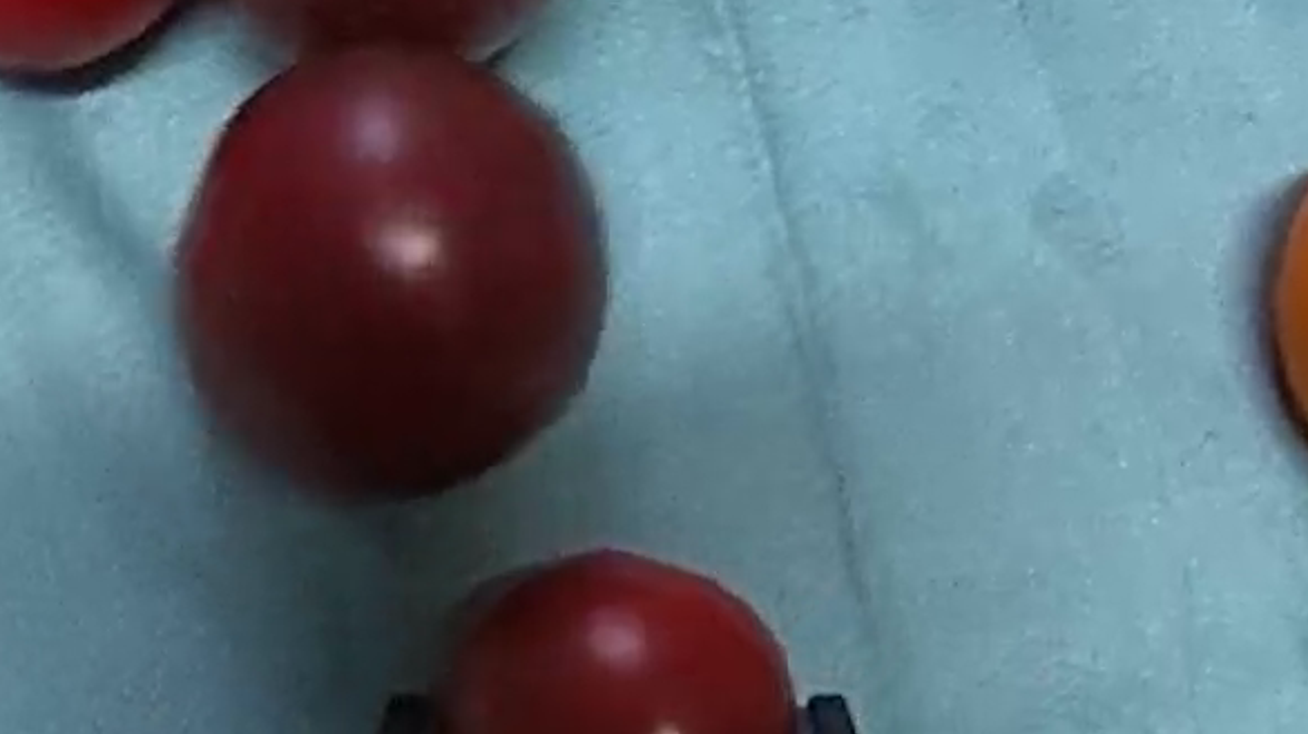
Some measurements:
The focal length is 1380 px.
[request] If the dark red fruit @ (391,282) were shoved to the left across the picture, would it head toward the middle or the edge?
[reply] the edge
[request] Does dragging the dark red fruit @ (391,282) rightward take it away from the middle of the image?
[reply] no
